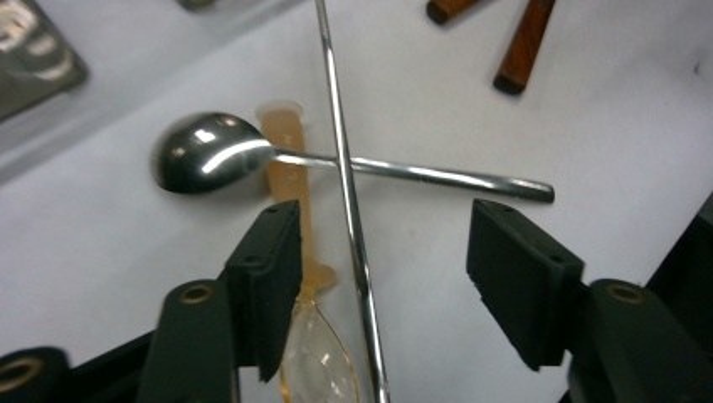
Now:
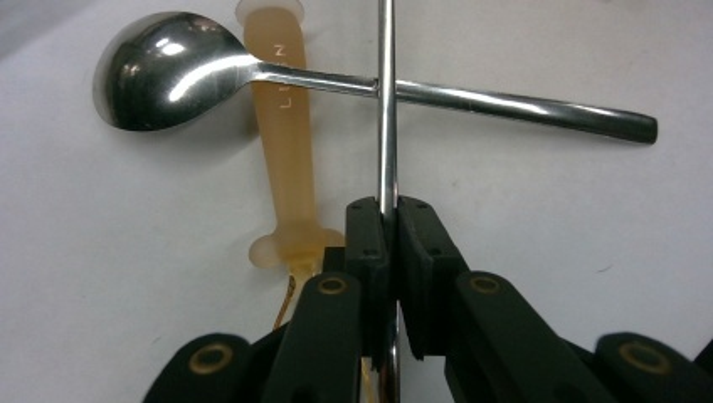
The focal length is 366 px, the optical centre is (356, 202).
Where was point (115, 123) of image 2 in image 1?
[166, 187]
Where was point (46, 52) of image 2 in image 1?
[112, 137]
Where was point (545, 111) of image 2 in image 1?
[473, 181]
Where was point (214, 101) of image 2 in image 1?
[241, 174]
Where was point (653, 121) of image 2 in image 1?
[550, 187]
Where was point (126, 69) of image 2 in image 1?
[174, 151]
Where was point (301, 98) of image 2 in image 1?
[303, 173]
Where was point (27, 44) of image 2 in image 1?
[99, 132]
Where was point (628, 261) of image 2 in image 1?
hidden
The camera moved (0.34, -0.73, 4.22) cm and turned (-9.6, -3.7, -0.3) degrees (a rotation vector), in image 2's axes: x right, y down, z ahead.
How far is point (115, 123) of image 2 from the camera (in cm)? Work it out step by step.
In image 1: (166, 187)
Lens distortion: small
With the camera's turn undone = (166, 187) rotated by (9.6, 3.7, 0.3) degrees = (192, 125)
Parallax in x = 192 − 115 = 77 px
Pixels from centre = 192 − 356 = -164 px
Depth = (focal length × move right − pixels from centre × move ahead) ÷ parallax = (366 × 0.34 − (-164) × 4.22) ÷ 77 = (124.44 − (-692.08)) ÷ 77 = 816.52 ÷ 77 = 10.6 cm
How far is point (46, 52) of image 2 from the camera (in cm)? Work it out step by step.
In image 1: (112, 137)
Lens distortion: small
With the camera's turn undone = (112, 137) rotated by (9.6, 3.7, 0.3) degrees = (135, 74)
Parallax in x = 135 − 46 = 89 px
Pixels from centre = 135 − 356 = -221 px
Depth = (focal length × move right − pixels from centre × move ahead) ÷ parallax = (366 × 0.34 − (-221) × 4.22) ÷ 89 = (124.44 − (-932.62)) ÷ 89 = 1057.06 ÷ 89 = 11.9 cm
